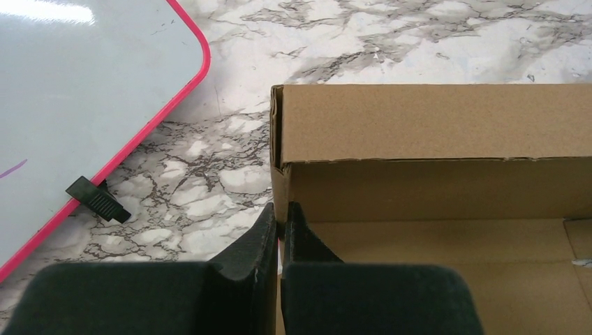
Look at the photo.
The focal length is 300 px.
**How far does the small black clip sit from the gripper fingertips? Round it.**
Around 13 centimeters, I'd say.

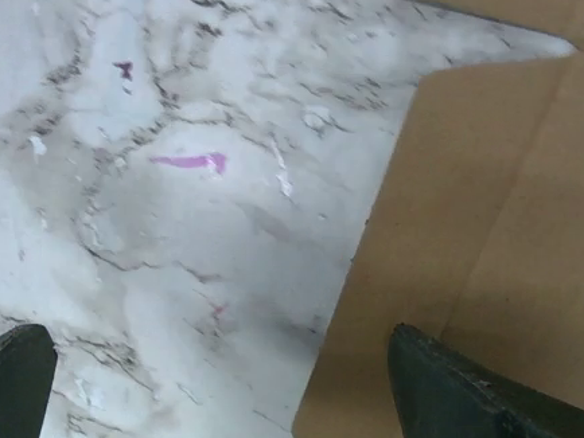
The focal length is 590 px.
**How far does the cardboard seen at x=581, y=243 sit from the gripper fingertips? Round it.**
Around 9 centimeters, I'd say.

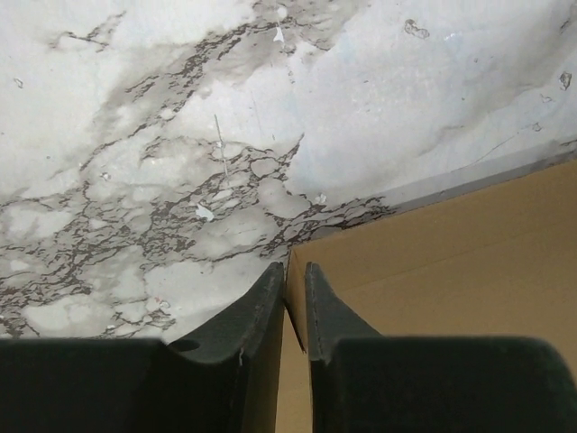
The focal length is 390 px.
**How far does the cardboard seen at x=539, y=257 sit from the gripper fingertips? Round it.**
Around 14 centimeters, I'd say.

